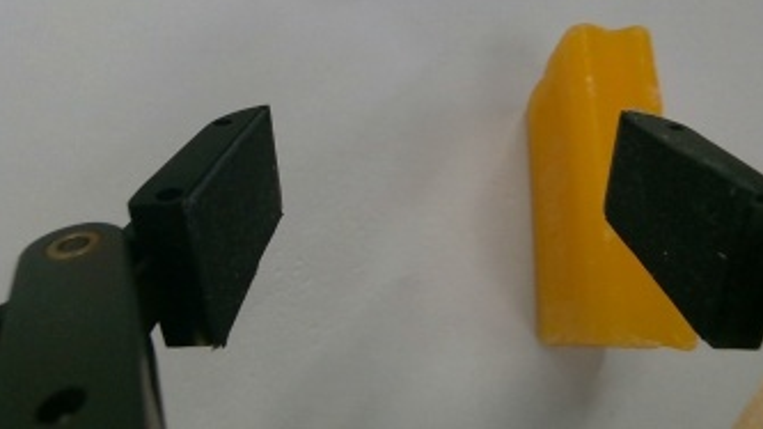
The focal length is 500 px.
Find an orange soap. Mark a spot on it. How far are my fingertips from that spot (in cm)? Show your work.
Where the fingertips would meet: pixel (432, 132), depth ≈ 10.8 cm
Orange soap: pixel (603, 303), depth ≈ 14.2 cm
Ahead = object depth − fingertip depth = 14.2 − 10.8 = 3.4 cm
Right of the fingertips ≈ 5.1 cm
Down from the fingertips ≈ 4.8 cm
Straight-line distance = √(ahead² + right² + down²) = √(3.4² + 5.1² + 4.8²) = 7.8 cm
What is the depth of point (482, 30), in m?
0.25
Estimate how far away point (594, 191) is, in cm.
15.5
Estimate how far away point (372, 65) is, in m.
0.24
